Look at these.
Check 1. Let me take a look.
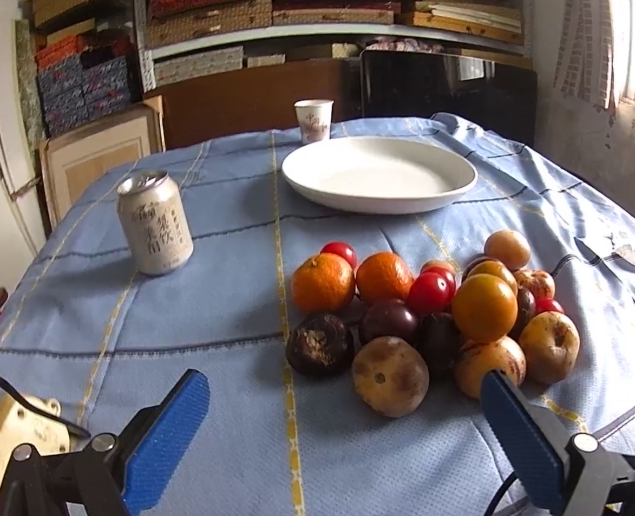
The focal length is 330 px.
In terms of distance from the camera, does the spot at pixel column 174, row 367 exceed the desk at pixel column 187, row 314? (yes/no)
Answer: no
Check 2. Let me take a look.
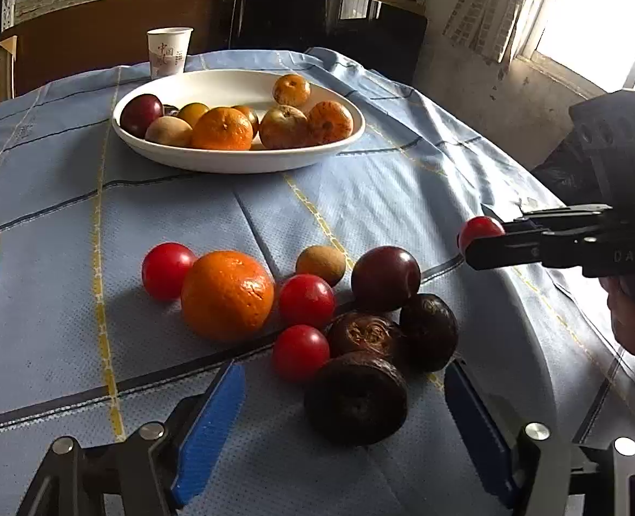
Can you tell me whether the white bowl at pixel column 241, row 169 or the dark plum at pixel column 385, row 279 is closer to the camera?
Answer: the dark plum
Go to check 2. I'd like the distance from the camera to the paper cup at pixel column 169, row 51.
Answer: 15.5 in
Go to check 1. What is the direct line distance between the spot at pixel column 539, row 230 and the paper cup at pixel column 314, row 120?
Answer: 17.3 in
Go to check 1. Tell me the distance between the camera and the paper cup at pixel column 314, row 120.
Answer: 23.3 in
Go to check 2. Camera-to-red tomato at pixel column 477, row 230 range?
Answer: 6.9 in
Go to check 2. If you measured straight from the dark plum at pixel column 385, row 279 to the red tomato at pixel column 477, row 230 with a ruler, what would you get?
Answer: 2.4 in
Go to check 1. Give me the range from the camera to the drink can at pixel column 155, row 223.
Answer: 10.8 in
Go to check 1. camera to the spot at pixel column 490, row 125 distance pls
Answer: 54.9 in
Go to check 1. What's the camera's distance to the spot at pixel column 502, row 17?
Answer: 46.5 in
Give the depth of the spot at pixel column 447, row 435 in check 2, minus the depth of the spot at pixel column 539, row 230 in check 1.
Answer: -7.1 in
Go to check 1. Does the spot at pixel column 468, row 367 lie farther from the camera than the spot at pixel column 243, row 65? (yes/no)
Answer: no
